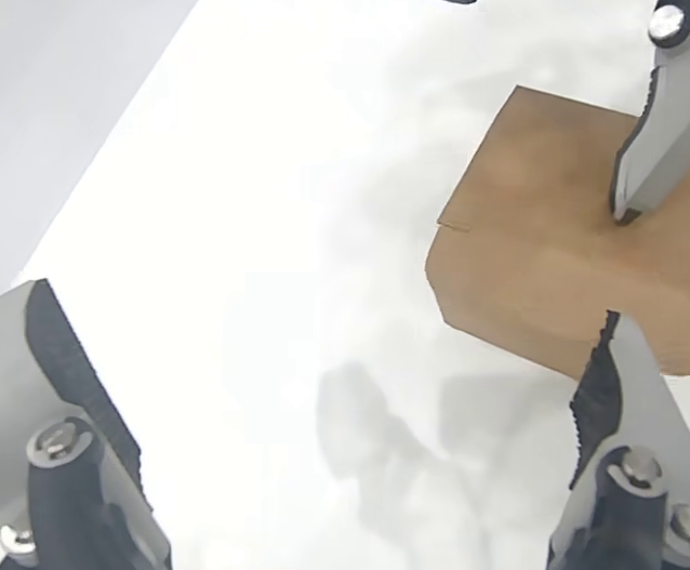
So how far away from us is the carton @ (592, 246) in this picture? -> roughly 16.4cm
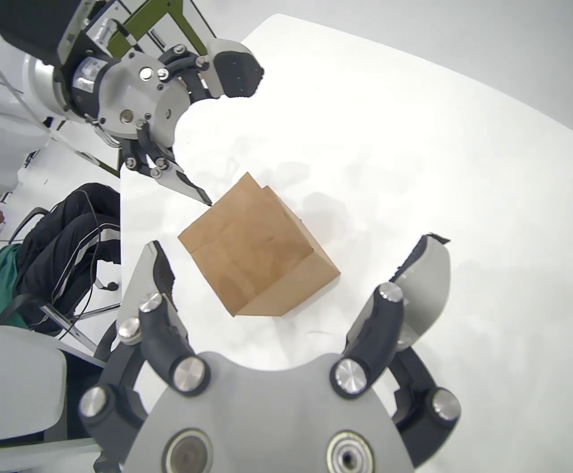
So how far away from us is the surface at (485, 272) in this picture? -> roughly 16.0cm
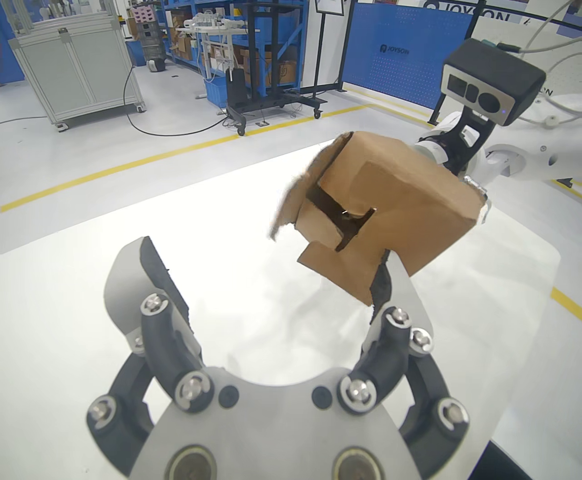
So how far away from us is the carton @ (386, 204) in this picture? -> roughly 13.1cm
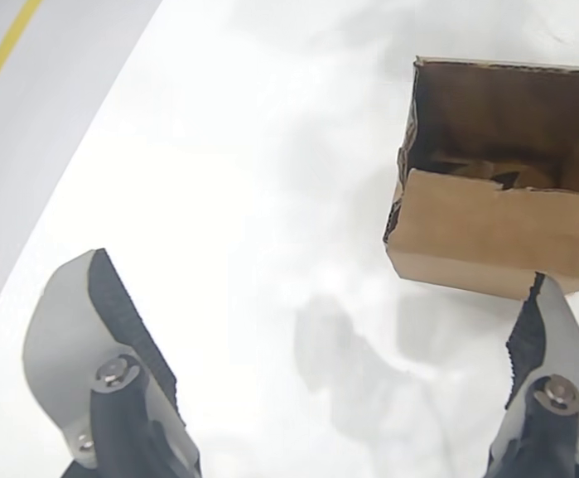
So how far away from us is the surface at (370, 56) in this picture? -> roughly 26.7cm
